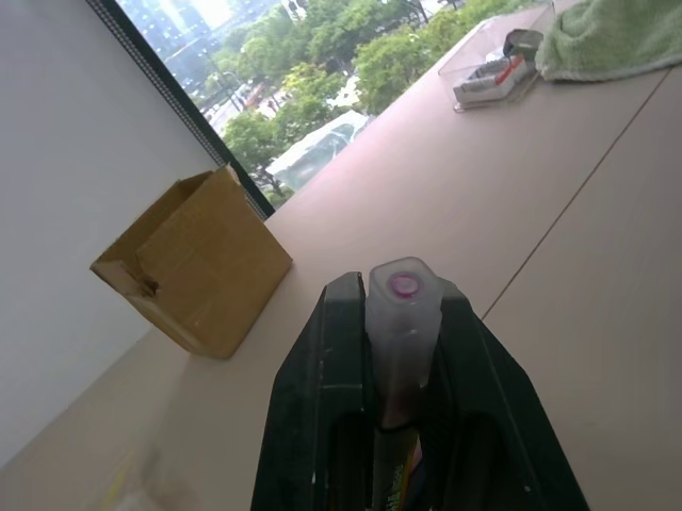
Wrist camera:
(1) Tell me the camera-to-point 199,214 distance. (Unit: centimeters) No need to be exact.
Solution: 36 cm
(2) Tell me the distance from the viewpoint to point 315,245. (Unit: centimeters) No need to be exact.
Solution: 48 cm
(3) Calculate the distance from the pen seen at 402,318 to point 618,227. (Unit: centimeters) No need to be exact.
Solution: 27 cm
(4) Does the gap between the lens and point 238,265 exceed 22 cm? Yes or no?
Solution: Yes
